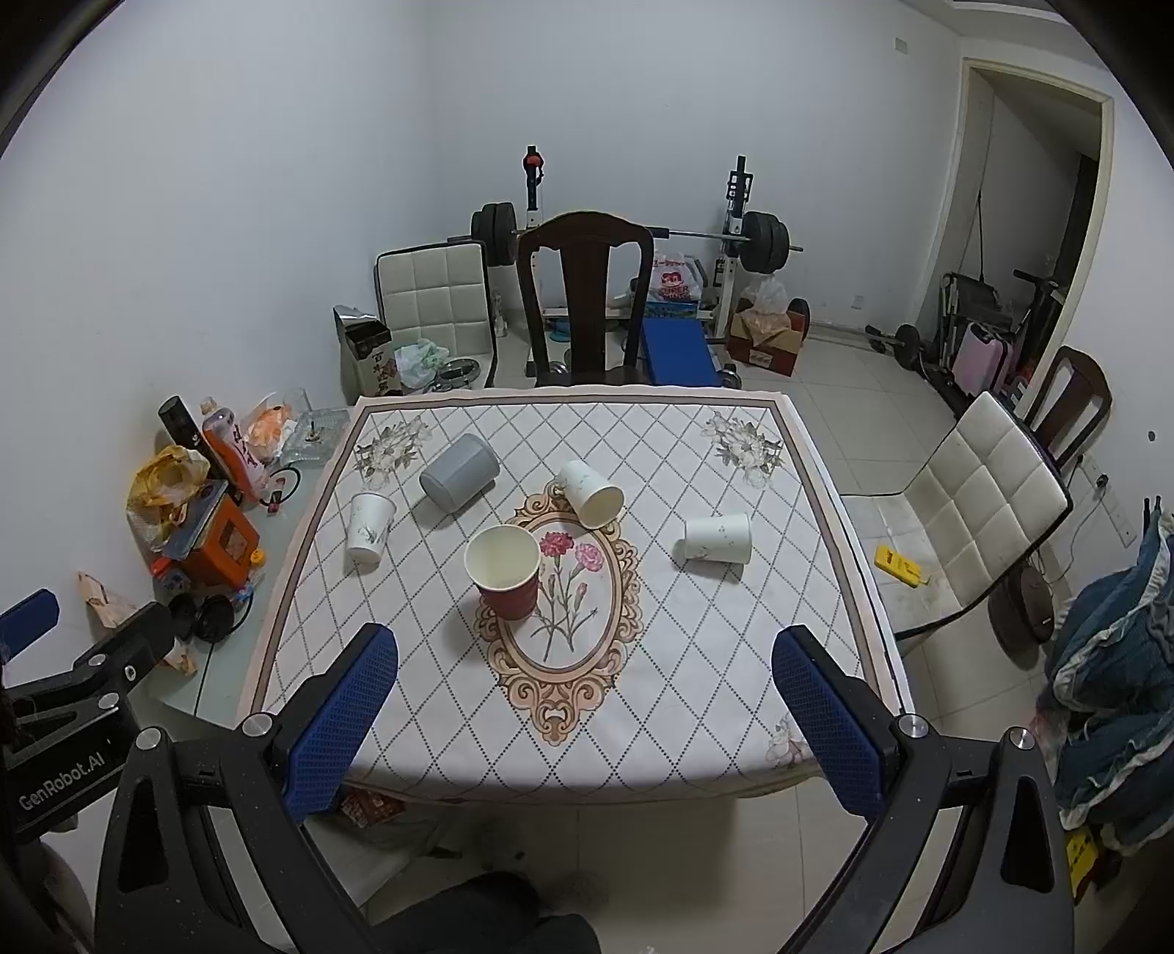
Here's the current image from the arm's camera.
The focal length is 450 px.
Taking the top-left corner as the origin, which would have the minimum y pixel coordinate, the dark wooden chair at [584, 294] or the red cup at [507, 571]?
The dark wooden chair

If an ultrasonic sensor beside the lens pinged both, which echo would return first: the red cup at [507, 571] or the dark wooden chair at [584, 294]?
The red cup

